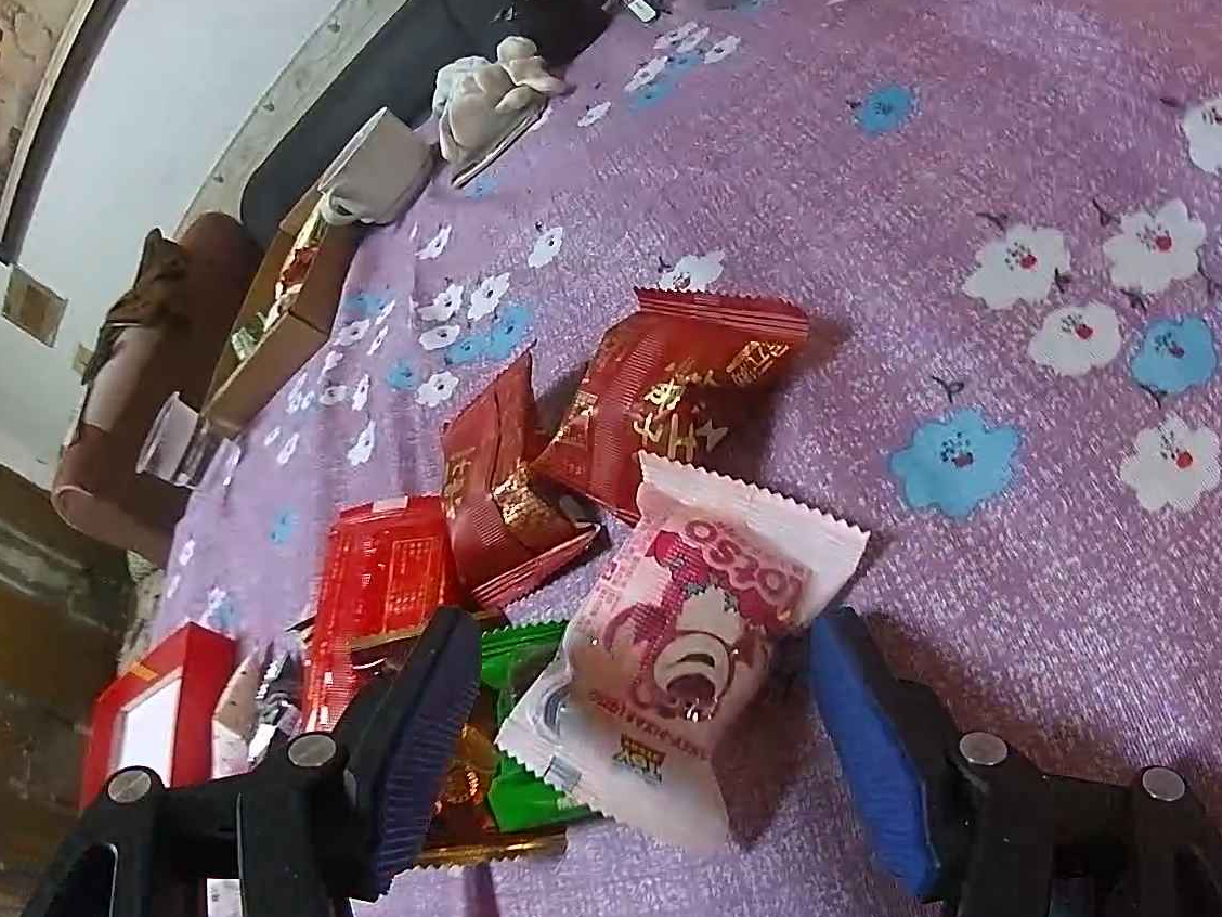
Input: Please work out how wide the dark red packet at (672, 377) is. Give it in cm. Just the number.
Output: 3.9
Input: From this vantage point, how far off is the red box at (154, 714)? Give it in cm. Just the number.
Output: 34.7
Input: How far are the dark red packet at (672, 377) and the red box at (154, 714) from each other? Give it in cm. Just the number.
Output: 44.6
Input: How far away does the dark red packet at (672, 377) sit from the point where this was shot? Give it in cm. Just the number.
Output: 15.0
